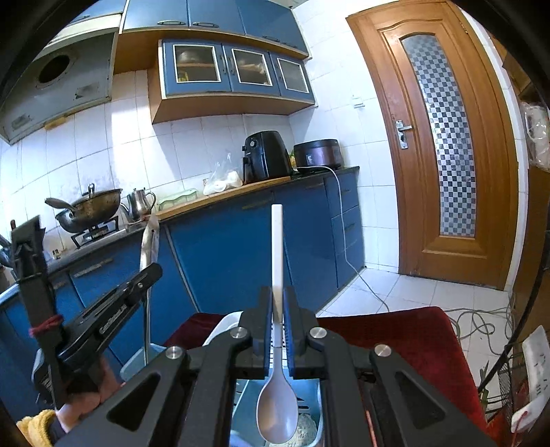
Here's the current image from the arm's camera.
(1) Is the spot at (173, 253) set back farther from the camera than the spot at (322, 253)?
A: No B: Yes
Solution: A
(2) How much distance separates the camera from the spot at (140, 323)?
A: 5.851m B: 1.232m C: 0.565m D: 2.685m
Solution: C
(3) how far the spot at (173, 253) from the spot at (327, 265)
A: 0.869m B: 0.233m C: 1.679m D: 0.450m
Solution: A
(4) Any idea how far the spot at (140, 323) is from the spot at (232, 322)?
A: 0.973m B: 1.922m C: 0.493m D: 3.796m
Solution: C
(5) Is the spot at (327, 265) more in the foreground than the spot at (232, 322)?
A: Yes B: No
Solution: B
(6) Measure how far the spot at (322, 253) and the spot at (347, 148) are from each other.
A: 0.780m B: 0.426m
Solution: A
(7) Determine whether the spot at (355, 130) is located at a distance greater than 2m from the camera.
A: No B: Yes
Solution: A
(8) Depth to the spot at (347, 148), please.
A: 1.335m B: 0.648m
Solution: A
